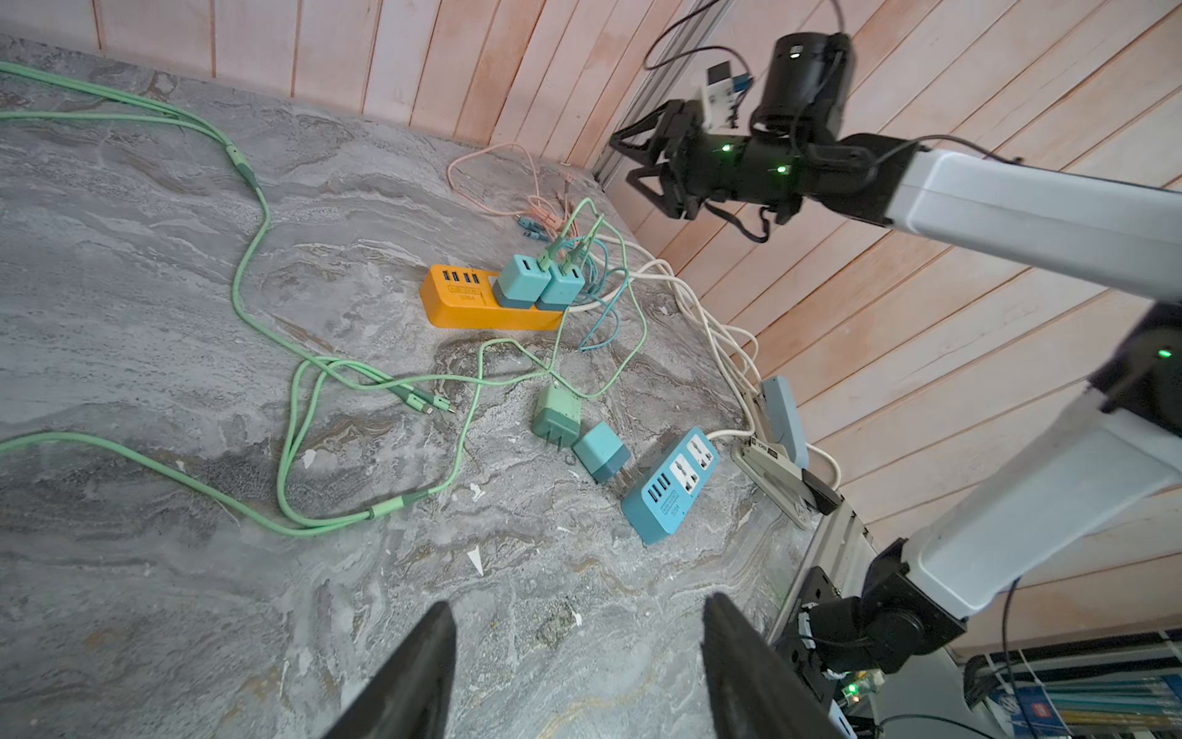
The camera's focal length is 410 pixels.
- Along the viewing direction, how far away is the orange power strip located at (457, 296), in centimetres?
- 38.3 centimetres
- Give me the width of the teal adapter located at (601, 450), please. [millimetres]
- 43 millimetres
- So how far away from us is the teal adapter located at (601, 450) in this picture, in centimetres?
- 39.4 centimetres
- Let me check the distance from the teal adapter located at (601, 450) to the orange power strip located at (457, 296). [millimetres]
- 190 millimetres
